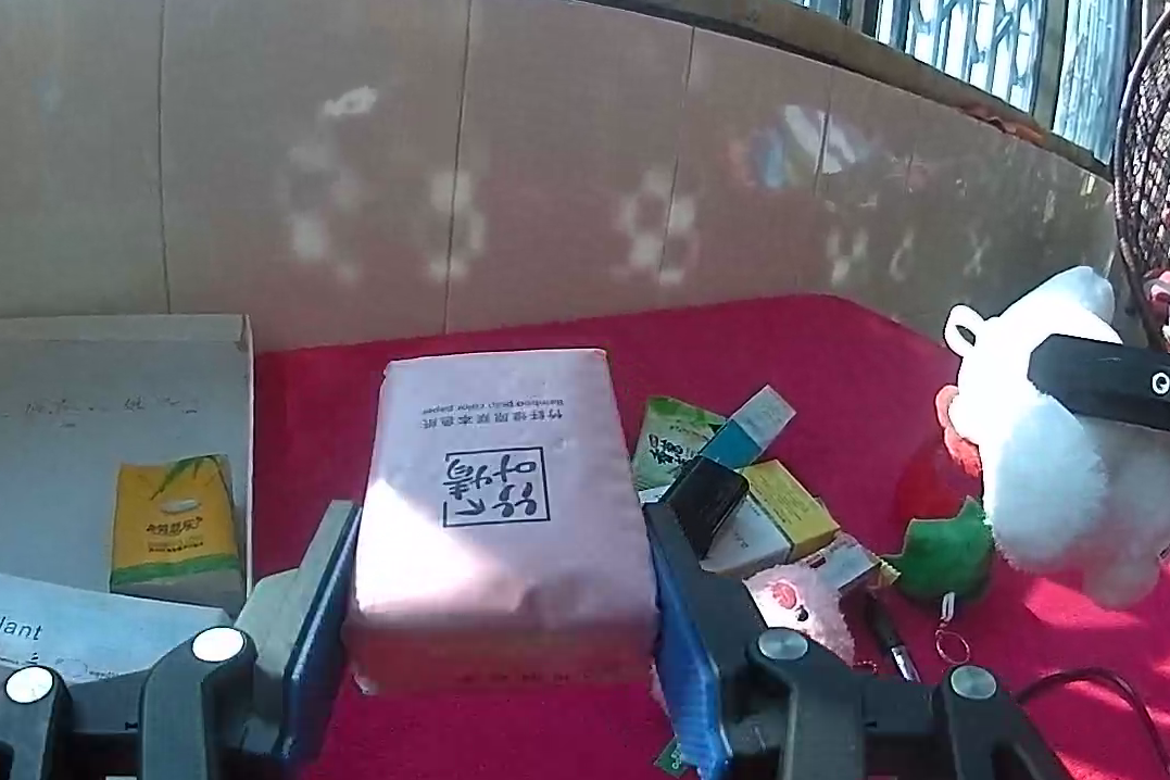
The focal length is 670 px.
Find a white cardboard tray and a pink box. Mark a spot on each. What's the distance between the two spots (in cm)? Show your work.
White cardboard tray: at (21, 420), depth ~ 31.7 cm
Pink box: at (504, 563), depth ~ 10.0 cm
Offset across the image ~ 28.0 cm
Depth offset = 31.7 - 10.0 = 21.7 cm
Straight-line distance = sqrt(offset across the image**2 + depth offset**2) = sqrt(28.0**2 + 21.7**2) = 35.4 cm
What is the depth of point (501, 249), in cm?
49.3
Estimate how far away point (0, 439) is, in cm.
29.8
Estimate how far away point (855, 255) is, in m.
0.702
